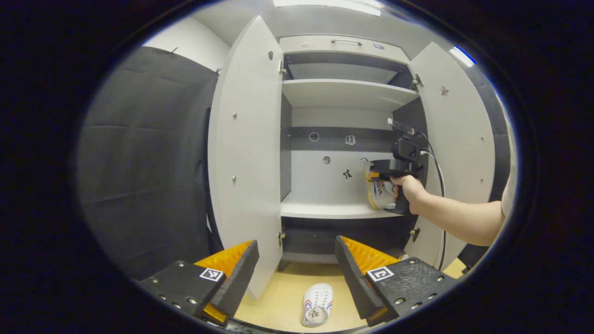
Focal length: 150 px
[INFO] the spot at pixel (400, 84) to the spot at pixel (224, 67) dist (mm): 629
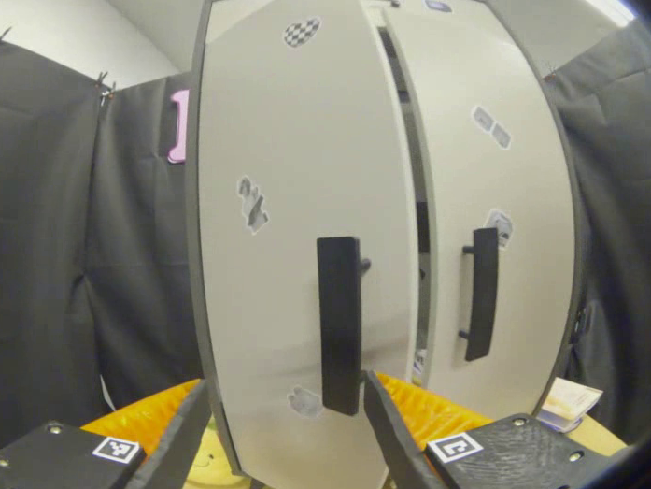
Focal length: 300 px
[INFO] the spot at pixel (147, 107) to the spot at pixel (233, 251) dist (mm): 963
